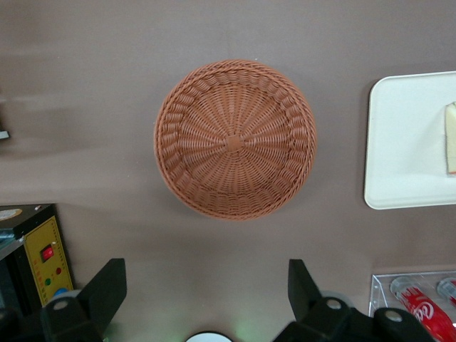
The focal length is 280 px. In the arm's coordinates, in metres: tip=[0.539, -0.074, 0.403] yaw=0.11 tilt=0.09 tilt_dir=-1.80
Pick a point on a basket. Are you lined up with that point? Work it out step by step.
Basket: at (236, 135)
Going straight down, the gripper lands at: (228, 151)
Error right in the picture ~ 0.017 m
Error up in the picture ~ 0.031 m
Picture right, in the arm's axes = (cos(yaw), sin(yaw)) = (cos(0.11), sin(0.11)) = (0.994, 0.110)
Picture up, in the arm's axes = (-sin(yaw), cos(yaw)) = (-0.110, 0.994)
Move = error right * picture right + error up * picture up = 0.017 * (0.994, 0.110) + 0.031 * (-0.110, 0.994) = (0.013, 0.033) m
Goal = tip + move = (0.539, -0.074) + (0.013, 0.033) = (0.552, -0.041) m
Distance to move = sqrt(0.013**2 + 0.033**2) = 0.035 m
Lined up (within 0.02 m)? 0.035 >= 0.02, so no
